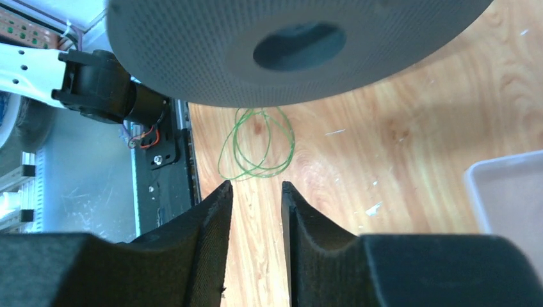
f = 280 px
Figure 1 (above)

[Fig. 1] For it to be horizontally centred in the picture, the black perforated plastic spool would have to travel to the right.
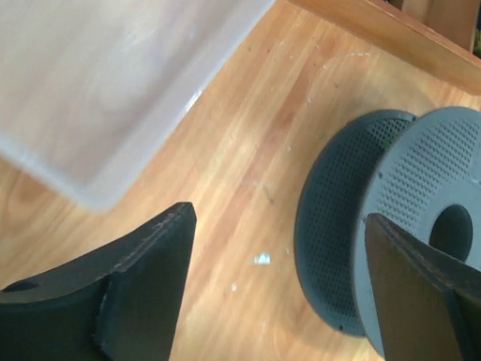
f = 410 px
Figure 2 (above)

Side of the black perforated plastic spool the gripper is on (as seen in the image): left
